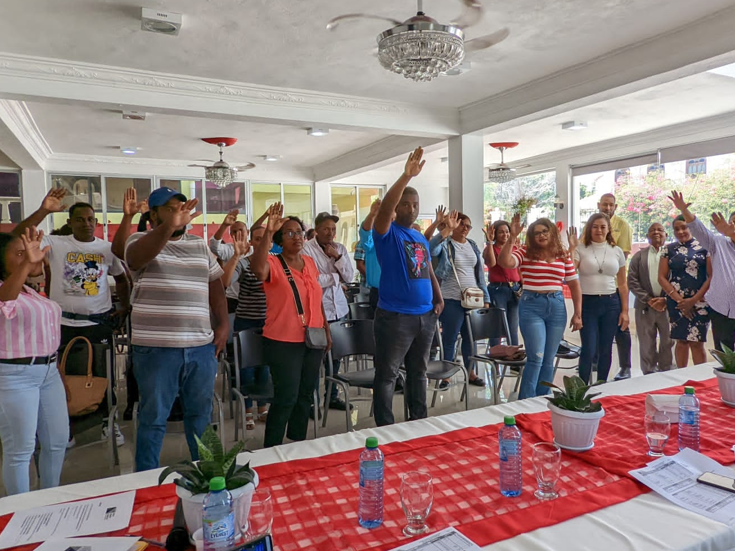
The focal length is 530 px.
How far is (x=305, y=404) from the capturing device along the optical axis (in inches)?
120

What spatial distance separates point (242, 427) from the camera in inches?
133

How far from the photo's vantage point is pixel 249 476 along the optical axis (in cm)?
113

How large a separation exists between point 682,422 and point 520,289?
10.3ft

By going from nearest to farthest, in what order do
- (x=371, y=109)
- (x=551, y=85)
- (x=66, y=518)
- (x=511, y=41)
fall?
(x=66, y=518) < (x=511, y=41) < (x=551, y=85) < (x=371, y=109)

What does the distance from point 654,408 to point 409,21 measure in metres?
2.10

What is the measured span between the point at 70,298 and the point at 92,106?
6.99 feet

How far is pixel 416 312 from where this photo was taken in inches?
115

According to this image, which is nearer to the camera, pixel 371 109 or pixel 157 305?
pixel 157 305

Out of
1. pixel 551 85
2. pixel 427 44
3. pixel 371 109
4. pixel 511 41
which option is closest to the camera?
pixel 427 44

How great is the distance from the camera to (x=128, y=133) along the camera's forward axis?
6.95 meters

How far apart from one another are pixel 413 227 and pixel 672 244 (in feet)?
7.69

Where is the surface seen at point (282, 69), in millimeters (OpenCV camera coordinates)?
(-689, -1696, 4349)

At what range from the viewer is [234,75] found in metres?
4.49

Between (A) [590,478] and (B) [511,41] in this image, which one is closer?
(A) [590,478]

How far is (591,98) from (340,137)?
148 inches

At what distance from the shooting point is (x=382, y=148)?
7.64 meters

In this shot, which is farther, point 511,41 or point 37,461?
point 511,41

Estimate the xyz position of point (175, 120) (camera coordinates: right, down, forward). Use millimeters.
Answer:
(-2189, -1791, 6169)

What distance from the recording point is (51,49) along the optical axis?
152 inches

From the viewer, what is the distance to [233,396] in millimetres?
3664

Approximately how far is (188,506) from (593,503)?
2.97 ft

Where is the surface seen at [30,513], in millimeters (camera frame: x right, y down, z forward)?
(-769, 543, 1265)
